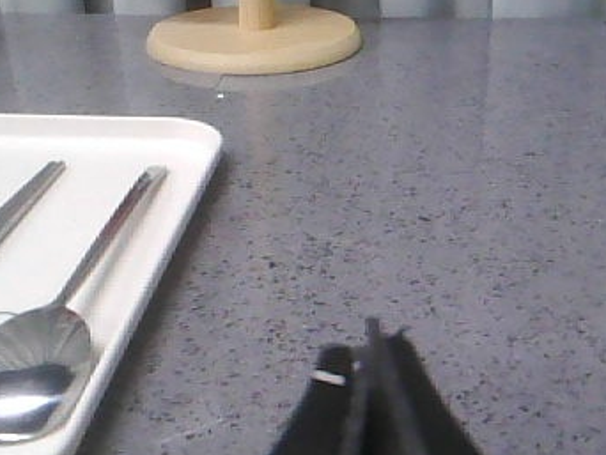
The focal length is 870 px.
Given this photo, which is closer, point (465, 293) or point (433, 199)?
point (465, 293)

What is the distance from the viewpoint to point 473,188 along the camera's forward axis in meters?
0.390

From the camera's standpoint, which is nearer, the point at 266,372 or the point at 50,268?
the point at 266,372

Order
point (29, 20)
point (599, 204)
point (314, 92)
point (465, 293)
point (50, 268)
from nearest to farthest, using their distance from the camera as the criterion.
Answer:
point (465, 293) < point (50, 268) < point (599, 204) < point (314, 92) < point (29, 20)

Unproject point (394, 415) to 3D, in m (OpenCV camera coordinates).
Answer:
(0.010, 0.020, 0.093)

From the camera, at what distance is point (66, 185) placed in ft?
1.319

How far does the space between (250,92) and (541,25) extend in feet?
0.859

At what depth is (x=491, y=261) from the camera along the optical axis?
0.330 metres

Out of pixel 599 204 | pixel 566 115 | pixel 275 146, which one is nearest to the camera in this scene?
pixel 599 204

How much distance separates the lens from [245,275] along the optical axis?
0.328 meters

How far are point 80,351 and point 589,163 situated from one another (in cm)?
25.7

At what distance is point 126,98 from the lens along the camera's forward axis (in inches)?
20.45

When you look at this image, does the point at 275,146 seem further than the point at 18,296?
Yes

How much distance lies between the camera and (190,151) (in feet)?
1.405

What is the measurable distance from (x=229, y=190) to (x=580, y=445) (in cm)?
20.7

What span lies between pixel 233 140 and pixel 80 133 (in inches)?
2.99

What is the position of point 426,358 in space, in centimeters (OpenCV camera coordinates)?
(3.9, 4.1, 27.7)

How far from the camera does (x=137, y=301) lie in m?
0.287

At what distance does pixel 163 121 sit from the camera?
0.438 m

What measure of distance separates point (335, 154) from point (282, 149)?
0.028 metres

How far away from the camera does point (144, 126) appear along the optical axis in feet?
1.443

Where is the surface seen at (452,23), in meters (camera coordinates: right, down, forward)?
(0.117, -0.159, 0.667)

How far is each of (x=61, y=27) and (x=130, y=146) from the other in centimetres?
28.4
